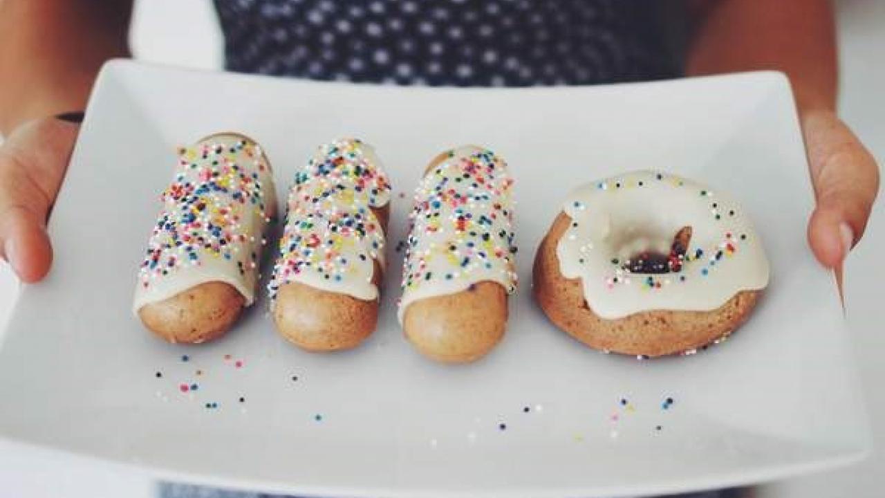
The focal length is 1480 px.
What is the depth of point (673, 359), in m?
0.54
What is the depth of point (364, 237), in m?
0.54
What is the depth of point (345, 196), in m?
0.56
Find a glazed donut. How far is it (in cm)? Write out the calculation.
Position in the image: (650, 265)
Endpoints: (534, 268), (767, 261)
Apparent size = sqrt((767 - 534)^2 + (268 - 261)^2) = 233 px
Actual size: about 8.4 cm
Depth = focal length * actual size / apparent size = 1480 * 8.4 / 233 = 53.4 cm
